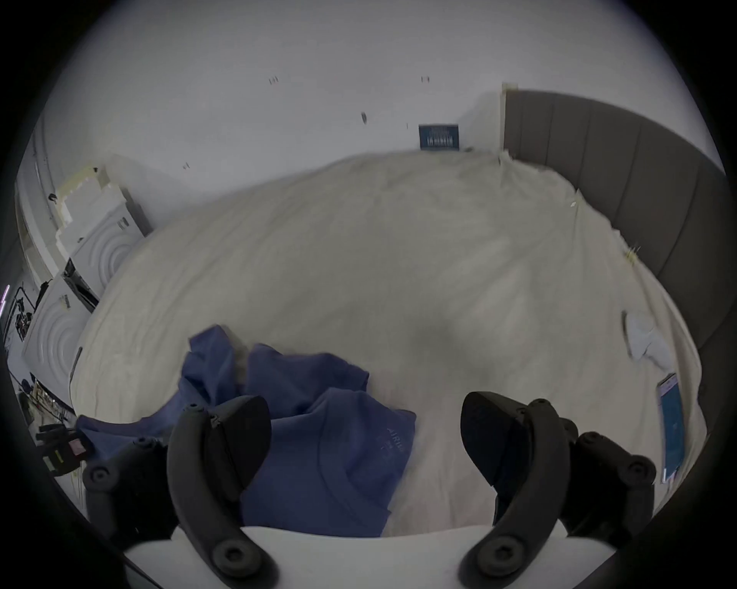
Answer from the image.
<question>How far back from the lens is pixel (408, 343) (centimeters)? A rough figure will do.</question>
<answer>Estimated at 22 centimeters.</answer>
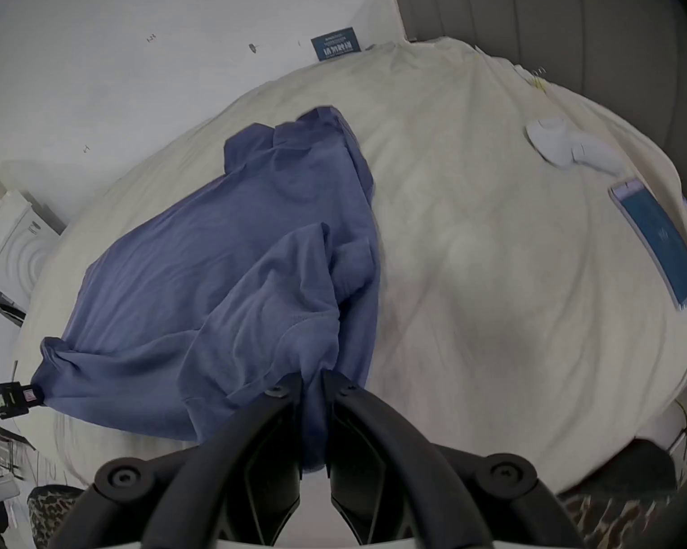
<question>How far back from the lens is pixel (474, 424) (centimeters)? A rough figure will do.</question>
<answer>Estimated at 13 centimeters.</answer>
